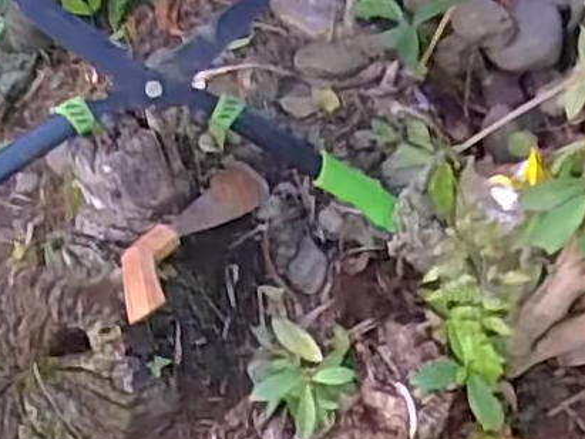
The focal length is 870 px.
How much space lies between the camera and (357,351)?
3.284ft

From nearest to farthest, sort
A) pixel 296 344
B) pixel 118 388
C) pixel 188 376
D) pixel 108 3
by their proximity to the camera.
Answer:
pixel 118 388 → pixel 188 376 → pixel 296 344 → pixel 108 3

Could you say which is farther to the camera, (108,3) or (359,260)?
(108,3)

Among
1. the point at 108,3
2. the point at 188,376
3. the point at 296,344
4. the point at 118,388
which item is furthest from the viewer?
the point at 108,3

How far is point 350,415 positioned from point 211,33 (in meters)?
0.460

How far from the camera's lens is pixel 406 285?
1.122 meters

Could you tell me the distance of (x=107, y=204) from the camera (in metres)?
0.905

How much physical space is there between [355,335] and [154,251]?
276 mm

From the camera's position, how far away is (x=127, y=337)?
0.853 meters

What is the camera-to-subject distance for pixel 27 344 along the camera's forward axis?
34.11 inches

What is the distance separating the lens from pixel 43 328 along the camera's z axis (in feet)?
2.825

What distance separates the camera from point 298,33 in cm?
128.0

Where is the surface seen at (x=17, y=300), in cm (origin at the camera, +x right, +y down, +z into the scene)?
(-28.2, 8.3, 87.0)

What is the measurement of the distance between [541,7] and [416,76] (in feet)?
0.969

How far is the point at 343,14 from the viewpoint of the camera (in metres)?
1.254

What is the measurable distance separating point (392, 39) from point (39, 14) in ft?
1.811

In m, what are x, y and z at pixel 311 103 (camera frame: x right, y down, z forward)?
(0.023, -0.154, 1.172)

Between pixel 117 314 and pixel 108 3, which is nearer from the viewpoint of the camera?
pixel 117 314

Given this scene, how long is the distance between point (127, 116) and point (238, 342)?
30.4 centimetres

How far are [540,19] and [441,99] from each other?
226mm

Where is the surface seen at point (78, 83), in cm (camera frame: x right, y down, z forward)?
(-32.9, -21.0, 132.0)

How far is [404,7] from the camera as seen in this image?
1288mm
